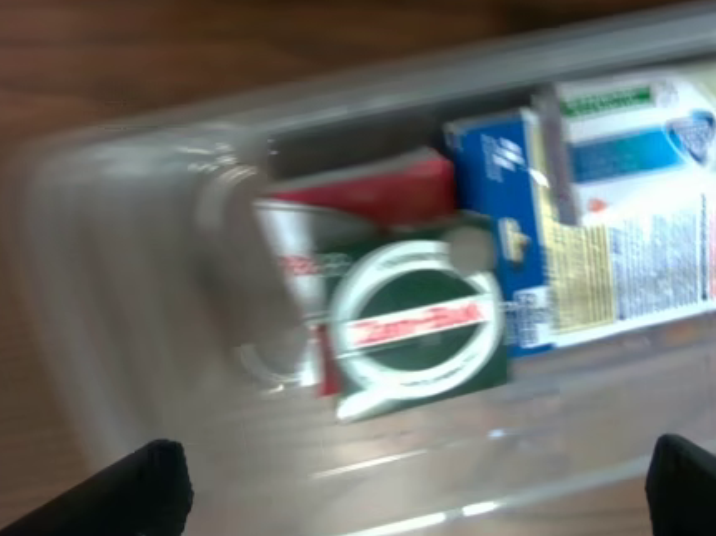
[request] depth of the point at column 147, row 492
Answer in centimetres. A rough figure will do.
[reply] 9 centimetres
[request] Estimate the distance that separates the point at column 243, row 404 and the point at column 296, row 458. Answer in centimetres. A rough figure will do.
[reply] 4 centimetres
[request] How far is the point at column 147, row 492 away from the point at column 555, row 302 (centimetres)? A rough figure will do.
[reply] 18 centimetres
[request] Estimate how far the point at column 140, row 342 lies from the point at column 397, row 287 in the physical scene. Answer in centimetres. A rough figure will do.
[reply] 13 centimetres
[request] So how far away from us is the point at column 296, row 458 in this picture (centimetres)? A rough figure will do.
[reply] 26 centimetres
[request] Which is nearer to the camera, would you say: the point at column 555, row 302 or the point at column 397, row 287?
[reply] the point at column 397, row 287
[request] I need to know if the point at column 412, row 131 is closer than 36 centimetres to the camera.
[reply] yes
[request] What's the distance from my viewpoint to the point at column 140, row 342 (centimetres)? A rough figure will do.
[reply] 25 centimetres
